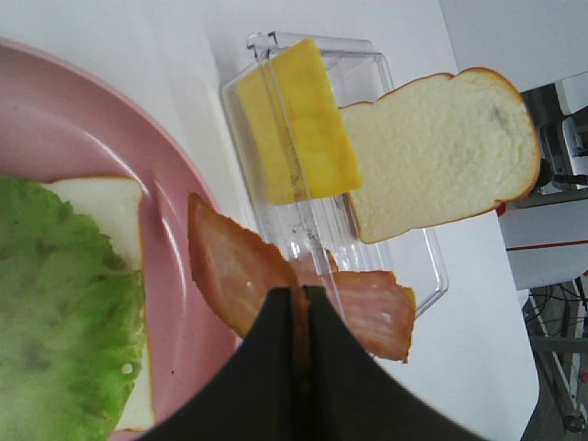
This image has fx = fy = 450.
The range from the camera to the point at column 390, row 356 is 9 inches.
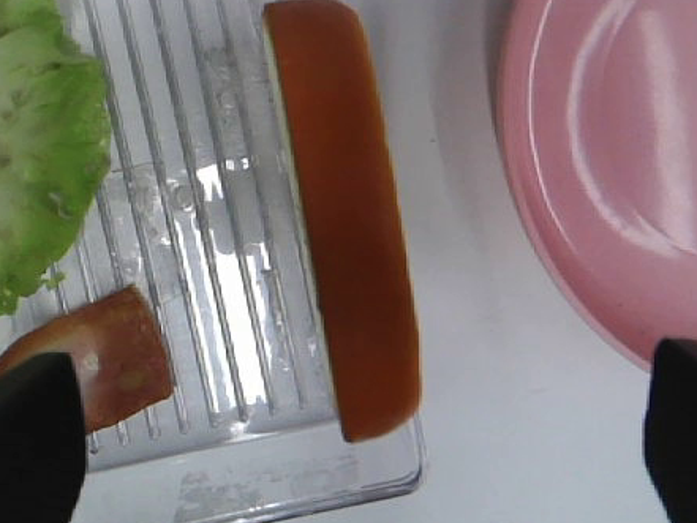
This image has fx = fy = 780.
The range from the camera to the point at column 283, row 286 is 11 inches.
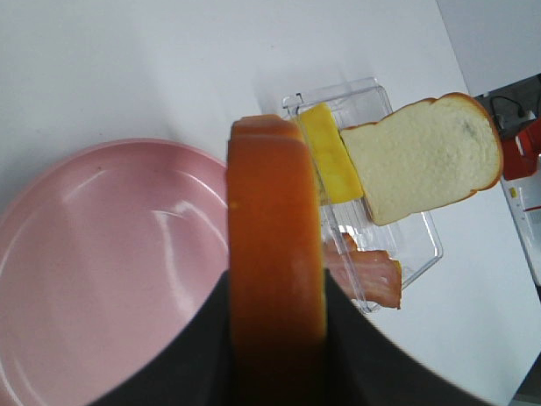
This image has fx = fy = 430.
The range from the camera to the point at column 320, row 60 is 18 inches.
